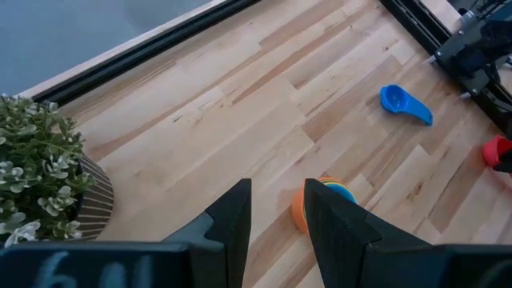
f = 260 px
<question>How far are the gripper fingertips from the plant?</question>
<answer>0.177 m.</answer>
